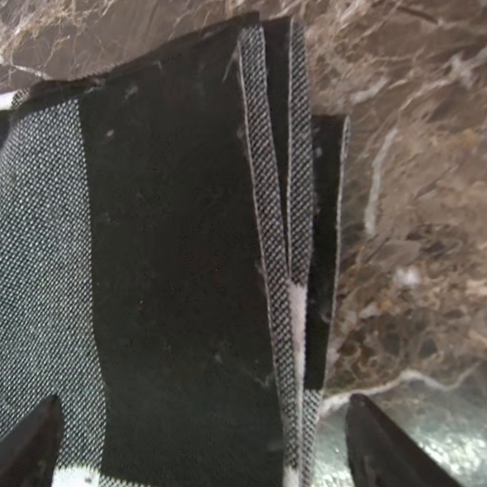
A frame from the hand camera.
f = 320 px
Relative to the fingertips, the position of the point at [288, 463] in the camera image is lower.
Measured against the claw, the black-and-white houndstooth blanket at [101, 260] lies left.
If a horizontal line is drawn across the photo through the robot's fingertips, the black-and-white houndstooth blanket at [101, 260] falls above it.
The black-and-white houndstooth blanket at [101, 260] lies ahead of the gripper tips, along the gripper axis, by 5.9 centimeters.
